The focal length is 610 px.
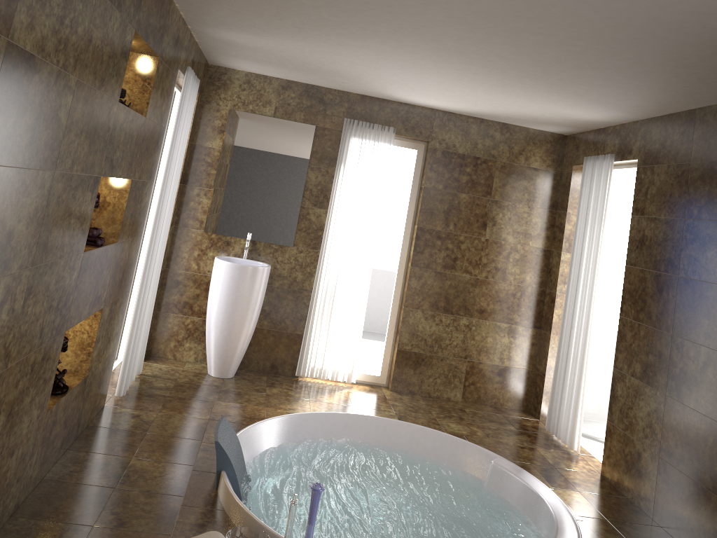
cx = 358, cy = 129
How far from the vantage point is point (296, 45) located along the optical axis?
13.5 feet

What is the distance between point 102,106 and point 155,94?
0.94 m

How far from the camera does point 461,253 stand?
5.41 meters

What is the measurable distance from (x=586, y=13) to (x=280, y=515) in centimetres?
261

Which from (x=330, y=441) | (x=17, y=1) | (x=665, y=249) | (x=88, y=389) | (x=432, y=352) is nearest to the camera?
(x=17, y=1)

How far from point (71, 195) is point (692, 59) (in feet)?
9.66

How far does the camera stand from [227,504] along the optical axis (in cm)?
259

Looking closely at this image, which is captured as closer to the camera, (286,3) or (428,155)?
(286,3)

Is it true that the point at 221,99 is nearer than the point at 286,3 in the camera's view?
No

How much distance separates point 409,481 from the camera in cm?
331

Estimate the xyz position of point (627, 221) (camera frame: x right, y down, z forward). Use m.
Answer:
(2.31, 0.78, 5.21)

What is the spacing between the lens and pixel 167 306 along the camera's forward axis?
5.06 meters

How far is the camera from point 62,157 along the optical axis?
230cm

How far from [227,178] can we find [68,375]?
7.35 ft

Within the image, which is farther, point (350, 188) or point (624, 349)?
point (350, 188)

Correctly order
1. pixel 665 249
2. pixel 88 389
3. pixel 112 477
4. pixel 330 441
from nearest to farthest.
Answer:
pixel 112 477
pixel 88 389
pixel 330 441
pixel 665 249

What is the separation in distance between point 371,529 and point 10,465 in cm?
154

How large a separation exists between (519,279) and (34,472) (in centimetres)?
400

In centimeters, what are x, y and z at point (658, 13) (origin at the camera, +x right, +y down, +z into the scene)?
(125, -48, 252)

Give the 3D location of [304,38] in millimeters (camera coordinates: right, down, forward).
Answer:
(-349, -589, 3897)

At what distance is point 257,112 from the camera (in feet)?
17.5

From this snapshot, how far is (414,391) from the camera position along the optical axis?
5236 mm

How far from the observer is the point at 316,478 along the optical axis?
10.3ft
